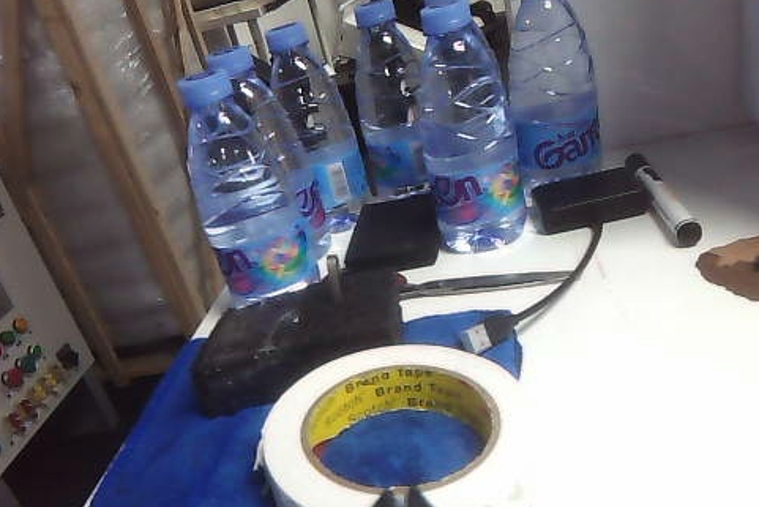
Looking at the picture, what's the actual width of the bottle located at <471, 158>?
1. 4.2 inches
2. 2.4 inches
2
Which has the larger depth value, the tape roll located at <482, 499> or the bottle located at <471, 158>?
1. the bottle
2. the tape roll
1
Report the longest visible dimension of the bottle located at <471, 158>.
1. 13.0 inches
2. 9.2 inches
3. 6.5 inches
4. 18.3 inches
3
